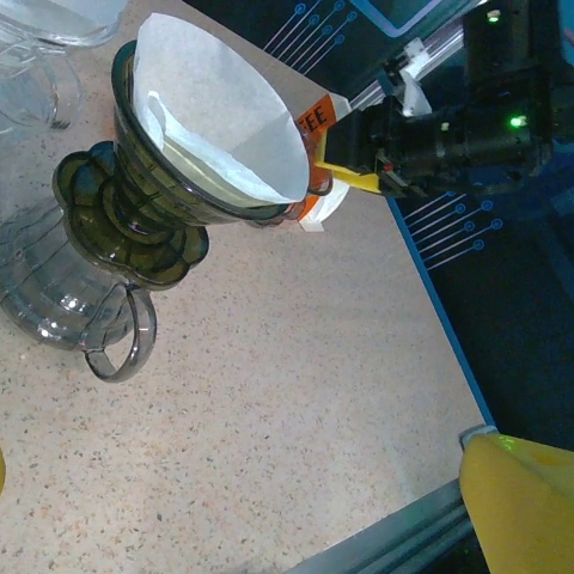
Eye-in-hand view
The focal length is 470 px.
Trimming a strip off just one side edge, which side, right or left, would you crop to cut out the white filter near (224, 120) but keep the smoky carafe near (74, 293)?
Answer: right
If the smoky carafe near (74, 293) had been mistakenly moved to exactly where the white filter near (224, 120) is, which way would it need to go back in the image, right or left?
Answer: left
